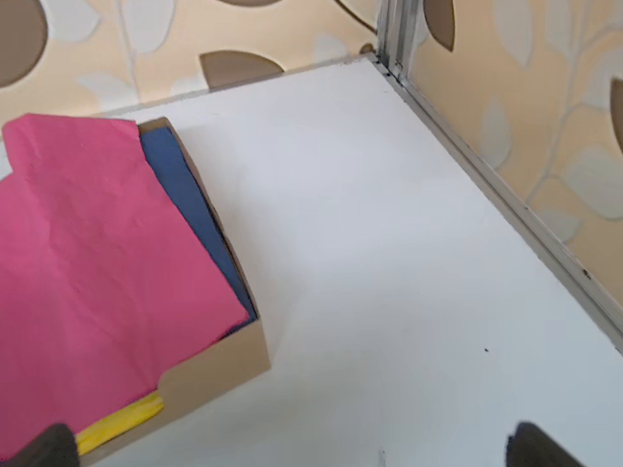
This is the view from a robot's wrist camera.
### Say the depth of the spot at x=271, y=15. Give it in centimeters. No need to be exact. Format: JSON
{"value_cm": 48}

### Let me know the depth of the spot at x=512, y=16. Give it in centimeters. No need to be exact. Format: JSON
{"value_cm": 39}

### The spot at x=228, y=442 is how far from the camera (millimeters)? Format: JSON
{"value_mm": 260}

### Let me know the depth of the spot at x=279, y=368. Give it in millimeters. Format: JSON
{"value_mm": 287}

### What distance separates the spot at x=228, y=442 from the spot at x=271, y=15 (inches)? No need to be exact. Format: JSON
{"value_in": 16}

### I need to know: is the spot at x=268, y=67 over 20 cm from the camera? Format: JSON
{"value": true}

